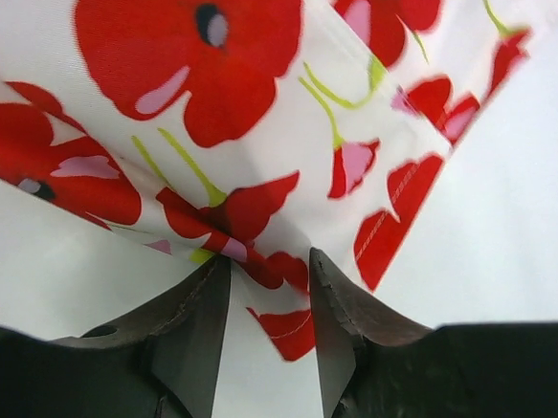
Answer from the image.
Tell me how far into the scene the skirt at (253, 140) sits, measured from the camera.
approx. 0.137 metres
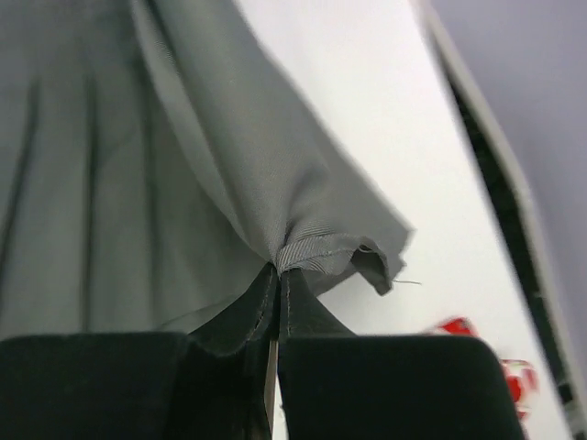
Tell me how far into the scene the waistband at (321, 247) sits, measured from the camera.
approx. 0.141 metres
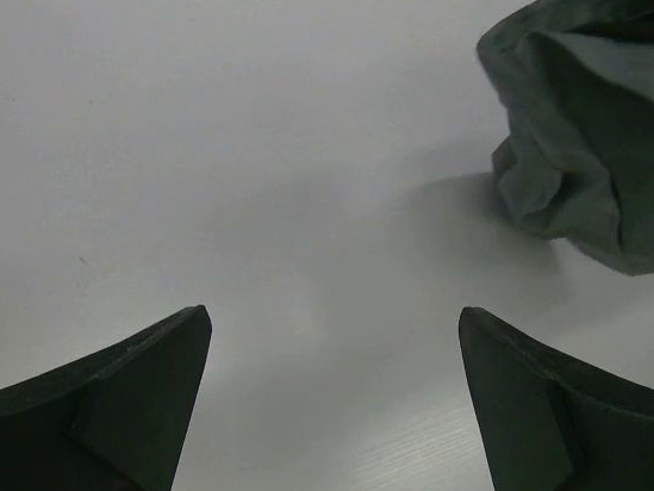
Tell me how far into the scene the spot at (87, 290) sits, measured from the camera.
approx. 0.407 metres
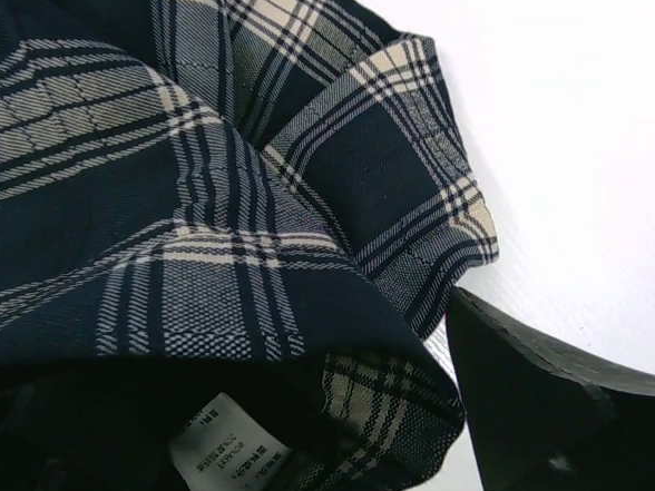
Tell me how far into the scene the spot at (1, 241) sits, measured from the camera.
approx. 0.126 metres
